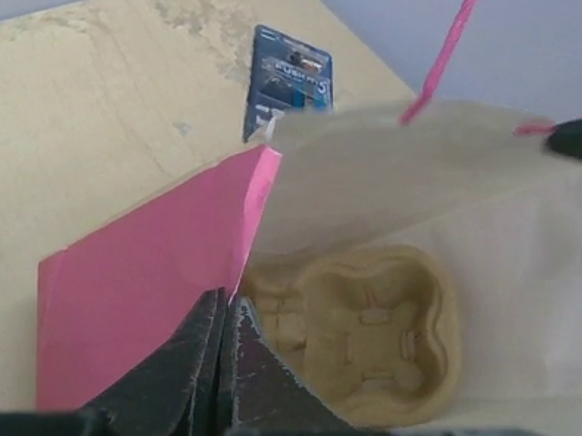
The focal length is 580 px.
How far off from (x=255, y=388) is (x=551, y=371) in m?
0.262

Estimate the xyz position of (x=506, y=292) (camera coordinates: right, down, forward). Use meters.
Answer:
(0.115, 0.040, 0.315)

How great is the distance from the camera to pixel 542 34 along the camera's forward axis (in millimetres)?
698

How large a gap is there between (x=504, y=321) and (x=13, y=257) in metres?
0.328

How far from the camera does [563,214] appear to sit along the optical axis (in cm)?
29.5

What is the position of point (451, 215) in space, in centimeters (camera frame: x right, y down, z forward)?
(8.8, -0.1, 32.3)

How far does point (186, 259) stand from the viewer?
167 mm

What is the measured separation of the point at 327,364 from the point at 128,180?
23.7 cm

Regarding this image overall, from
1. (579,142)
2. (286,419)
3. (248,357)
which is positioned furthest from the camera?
(579,142)

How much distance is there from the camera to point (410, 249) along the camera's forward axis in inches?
13.53

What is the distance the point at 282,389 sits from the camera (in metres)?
0.086

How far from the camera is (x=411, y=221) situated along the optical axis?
1.083ft

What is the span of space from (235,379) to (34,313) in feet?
1.136

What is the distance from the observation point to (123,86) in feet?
1.768

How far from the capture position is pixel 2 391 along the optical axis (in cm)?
35.4

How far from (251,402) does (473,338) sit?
27.2cm

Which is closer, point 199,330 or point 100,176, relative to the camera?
point 199,330

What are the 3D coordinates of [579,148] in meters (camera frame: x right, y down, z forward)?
(0.084, -0.020, 0.171)

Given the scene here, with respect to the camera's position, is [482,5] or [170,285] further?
[482,5]

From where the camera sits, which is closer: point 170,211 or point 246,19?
point 170,211

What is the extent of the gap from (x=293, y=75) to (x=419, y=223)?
0.370 m

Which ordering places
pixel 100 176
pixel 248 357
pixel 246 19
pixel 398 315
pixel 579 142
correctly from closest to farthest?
pixel 248 357
pixel 579 142
pixel 398 315
pixel 100 176
pixel 246 19

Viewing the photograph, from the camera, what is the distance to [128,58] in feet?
1.846
